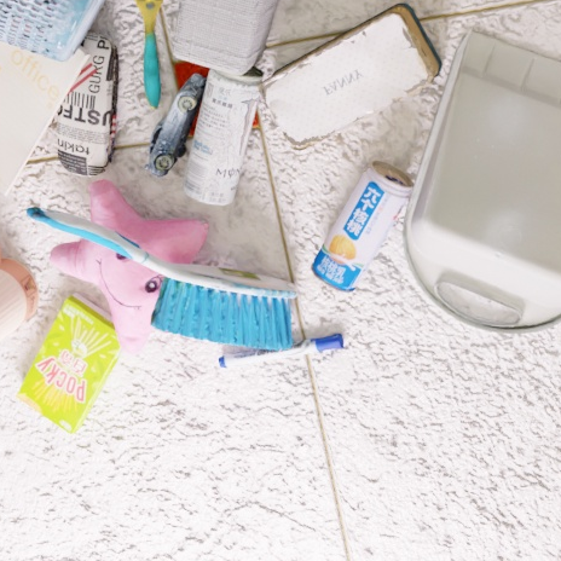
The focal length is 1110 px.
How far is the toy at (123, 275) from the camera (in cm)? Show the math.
Opposite edges: (201, 220), (125, 349)
True span across the view: about 16.5 cm
Span in pixels = sqrt((201 - 125)^2 + (349 - 220)^2) = 150 px
Depth = focal length * true span / span in pixels = 1110 * 16.5 / 150 = 122.1 cm
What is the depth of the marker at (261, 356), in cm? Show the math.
Opposite edges: (218, 359), (344, 340)
True span across the view: about 14.2 cm
Span in pixels = sqrt((344 - 218)^2 + (359 - 340)^2) = 127 px
Depth = focal length * true span / span in pixels = 1110 * 14.2 / 127 = 124.1 cm
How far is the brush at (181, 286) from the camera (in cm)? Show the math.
Opposite edges: (25, 212), (295, 297)
True span across the view: about 29.6 cm
Span in pixels = sqrt((295 - 25)^2 + (297 - 212)^2) = 283 px
Depth = focal length * true span / span in pixels = 1110 * 29.6 / 283 = 116.1 cm
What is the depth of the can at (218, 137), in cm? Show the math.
Opposite edges: (249, 70), (215, 205)
True span across the view: about 14.7 cm
Span in pixels = sqrt((249 - 215)^2 + (205 - 70)^2) = 139 px
Depth = focal length * true span / span in pixels = 1110 * 14.7 / 139 = 117.4 cm
